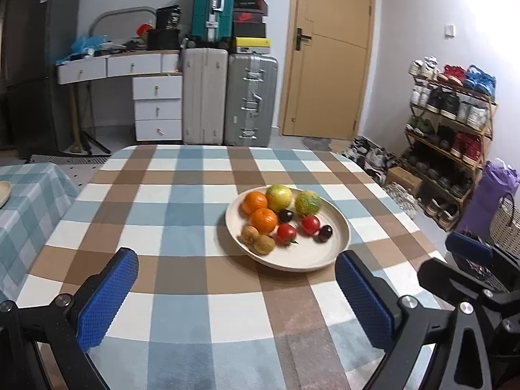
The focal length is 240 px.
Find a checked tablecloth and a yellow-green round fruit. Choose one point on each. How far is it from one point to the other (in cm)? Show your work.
Checked tablecloth: pixel (180, 209), depth: about 39.0 cm
Yellow-green round fruit: pixel (279, 196), depth: about 38.0 cm
Offset across the image: about 16.5 cm
Depth offset = 39.0 - 38.0 = 1.0 cm
Straight-line distance = sqrt(offset across the image^2 + depth offset^2) = sqrt(16.5^2 + 1.0^2) = 16.5 cm
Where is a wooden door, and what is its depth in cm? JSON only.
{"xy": [326, 48], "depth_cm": 224.5}
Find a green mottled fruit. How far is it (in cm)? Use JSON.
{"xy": [307, 202], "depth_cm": 37.4}
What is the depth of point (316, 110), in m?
2.631
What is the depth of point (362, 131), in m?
2.843
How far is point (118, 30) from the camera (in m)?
1.765
